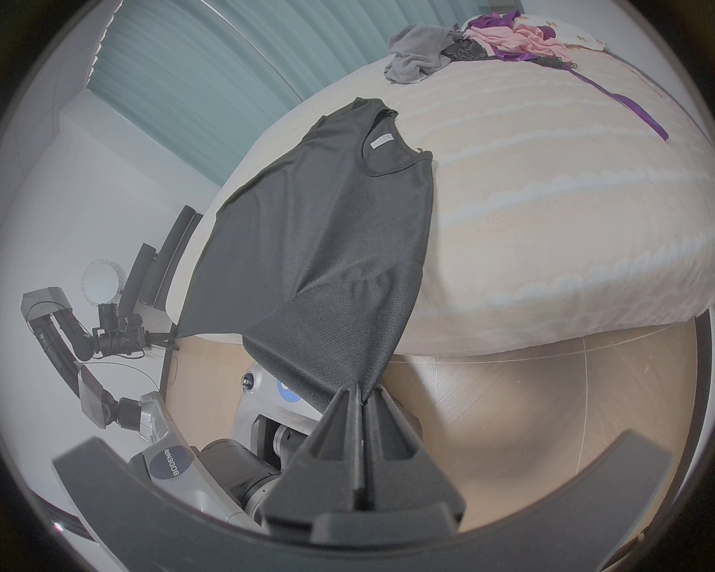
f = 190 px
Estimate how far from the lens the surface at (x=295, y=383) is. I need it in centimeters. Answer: 12.9 centimeters
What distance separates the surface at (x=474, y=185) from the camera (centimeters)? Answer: 13.7 centimeters
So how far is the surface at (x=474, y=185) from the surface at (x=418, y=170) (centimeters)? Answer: 5.4 centimeters
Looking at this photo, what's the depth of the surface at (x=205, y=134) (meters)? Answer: 1.367 meters
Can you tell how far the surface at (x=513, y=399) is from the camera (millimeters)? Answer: 337 millimeters
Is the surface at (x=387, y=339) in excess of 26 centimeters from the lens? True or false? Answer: false
